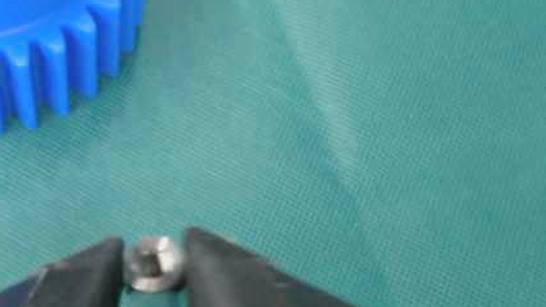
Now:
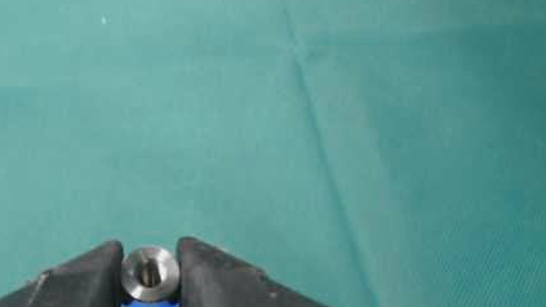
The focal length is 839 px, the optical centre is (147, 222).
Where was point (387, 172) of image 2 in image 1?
out of view
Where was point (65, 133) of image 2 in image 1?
out of view
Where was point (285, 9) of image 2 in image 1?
out of view
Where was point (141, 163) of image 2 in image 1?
out of view
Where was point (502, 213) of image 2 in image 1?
out of view
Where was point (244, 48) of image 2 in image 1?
out of view
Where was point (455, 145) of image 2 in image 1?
out of view
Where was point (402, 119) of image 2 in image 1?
out of view
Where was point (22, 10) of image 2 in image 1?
out of view
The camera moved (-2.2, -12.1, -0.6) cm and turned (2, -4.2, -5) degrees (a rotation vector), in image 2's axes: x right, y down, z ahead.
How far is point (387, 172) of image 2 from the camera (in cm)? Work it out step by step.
Match in image 1: out of view, so can't triangulate
Depth ~ 29.6 cm
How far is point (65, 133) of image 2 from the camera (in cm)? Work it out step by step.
Match in image 1: out of view, so can't triangulate
Depth ~ 30.6 cm
